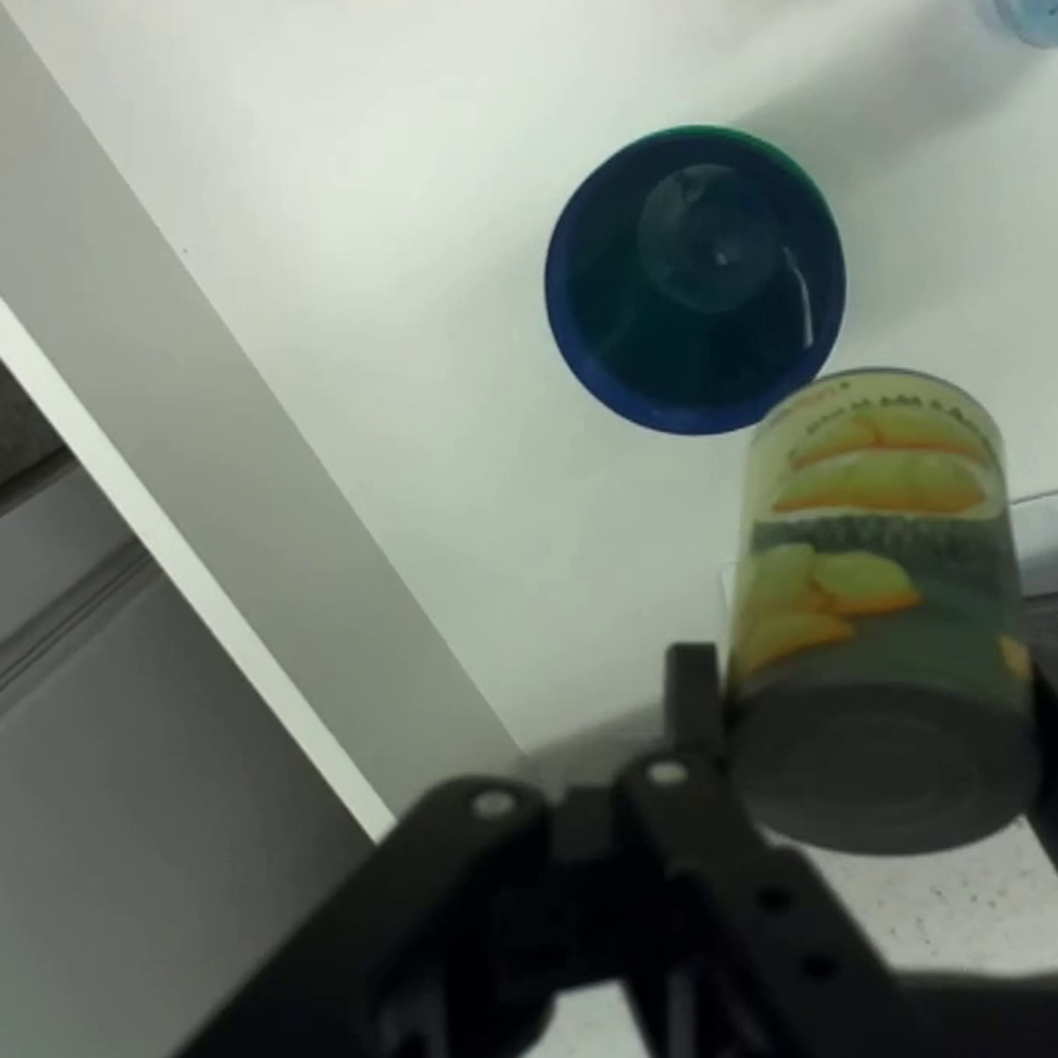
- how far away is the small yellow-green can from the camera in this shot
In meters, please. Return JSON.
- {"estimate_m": 0.144}
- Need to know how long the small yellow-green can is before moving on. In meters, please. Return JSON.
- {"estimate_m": 0.073}
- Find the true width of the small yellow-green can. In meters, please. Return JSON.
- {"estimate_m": 0.040}
